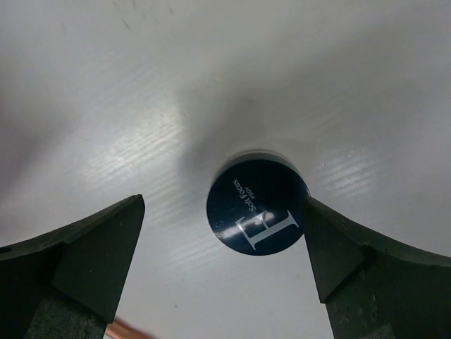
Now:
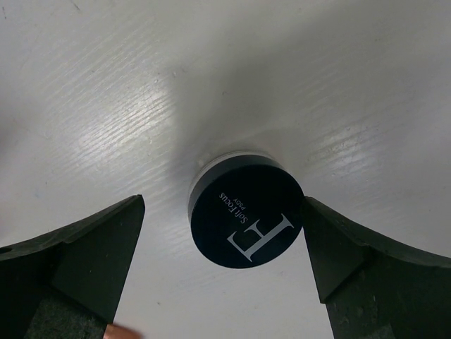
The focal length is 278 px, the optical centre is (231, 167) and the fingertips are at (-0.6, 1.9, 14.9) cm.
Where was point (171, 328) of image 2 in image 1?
[187, 332]
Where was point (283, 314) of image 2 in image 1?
[299, 320]
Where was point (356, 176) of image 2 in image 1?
[363, 185]
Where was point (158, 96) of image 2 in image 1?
[174, 112]
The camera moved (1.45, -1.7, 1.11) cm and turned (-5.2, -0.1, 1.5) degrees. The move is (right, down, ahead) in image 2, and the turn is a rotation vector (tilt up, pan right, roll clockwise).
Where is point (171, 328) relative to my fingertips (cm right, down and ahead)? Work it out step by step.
Same point in image 1: (187, 332)
Lens distortion: small
Without the rotation = (187, 332) rotated by (5.2, 0.1, -1.5) degrees = (193, 301)
Parallax in y = 301 − 328 = -27 px
Pixels from centre = 301 − 167 = 134 px
Depth = (focal length × move down − pixels from centre × move ahead) / parallax = (278 × (-1.7) − 134 × 1.11) / (-27) = (-472.6 − 148.74) / (-27) = -621.34 / (-27) = 23.0 cm
Right of the camera ≈ -5.1 cm
Down from the camera ≈ 13.4 cm
From the fingertips = (right, down, depth) − fingertips = (-5.1, 13.4, 23.0) − (-0.6, 1.9, 14.9) = (-4.5, 11.5, 8.1) cm
Would the fingertips close on that exact spot? no
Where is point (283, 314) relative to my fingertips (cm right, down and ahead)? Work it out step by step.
Same point in image 1: (299, 320)
Lens distortion: small
Without the rotation = (299, 320) rotated by (5.2, 0.1, -1.5) degrees = (300, 287)
Parallax in y = 287 − 314 = -27 px
Pixels from centre = 287 − 167 = 120 px
Depth = (focal length × move down − pixels from centre × move ahead) / parallax = (278 × (-1.7) − 120 × 1.11) / (-27) = (-472.6 − 133.2) / (-27) = -605.8 / (-27) = 22.4 cm
Right of the camera ≈ 4.2 cm
Down from the camera ≈ 12.0 cm
From the fingertips = (right, down, depth) − fingertips = (4.2, 12.0, 22.4) − (-0.6, 1.9, 14.9) = (4.8, 10.1, 7.5) cm
Would the fingertips close on that exact spot? no
